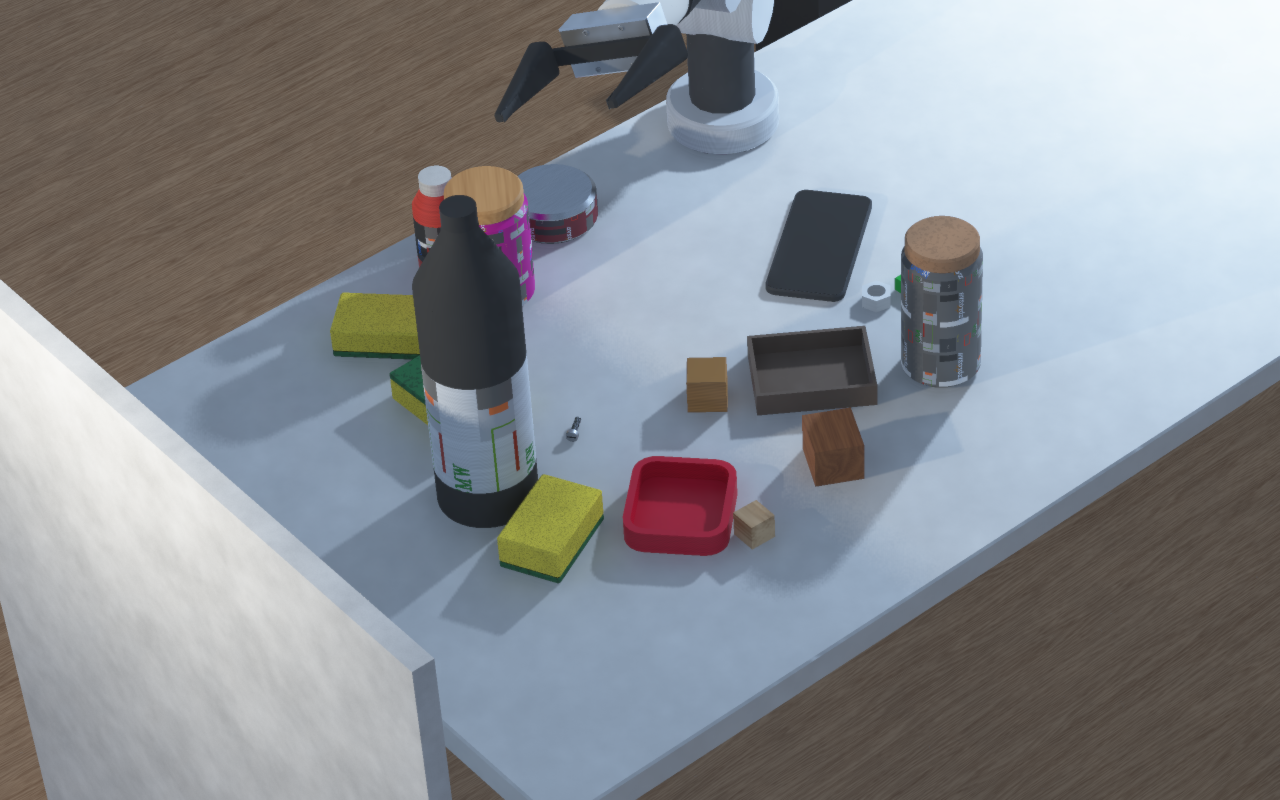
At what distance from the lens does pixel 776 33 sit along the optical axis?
4323 mm

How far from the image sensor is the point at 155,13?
16.222 ft

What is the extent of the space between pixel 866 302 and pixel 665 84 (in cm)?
170.3

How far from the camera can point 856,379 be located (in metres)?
3.020

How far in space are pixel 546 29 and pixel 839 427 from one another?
2045 millimetres

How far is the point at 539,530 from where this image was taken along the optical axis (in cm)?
284.8

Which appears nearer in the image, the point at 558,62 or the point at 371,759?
the point at 371,759

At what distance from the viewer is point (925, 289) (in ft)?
9.631

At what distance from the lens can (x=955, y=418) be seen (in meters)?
2.979

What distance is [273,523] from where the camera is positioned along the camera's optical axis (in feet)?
8.334

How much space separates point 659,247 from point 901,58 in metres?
0.374

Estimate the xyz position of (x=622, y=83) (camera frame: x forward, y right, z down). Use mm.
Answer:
(2772, -14, -256)

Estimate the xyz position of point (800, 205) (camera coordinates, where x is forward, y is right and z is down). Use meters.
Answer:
(3.205, 0.150, -0.182)

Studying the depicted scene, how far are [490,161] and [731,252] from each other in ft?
4.940

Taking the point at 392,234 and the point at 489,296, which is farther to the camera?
the point at 392,234

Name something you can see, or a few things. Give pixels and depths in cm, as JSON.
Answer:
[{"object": "cube", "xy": [754, 524], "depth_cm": 285.4}, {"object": "can", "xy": [559, 202], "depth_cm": 318.2}]

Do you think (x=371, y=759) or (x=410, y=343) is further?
(x=410, y=343)

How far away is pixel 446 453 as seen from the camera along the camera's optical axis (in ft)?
9.384
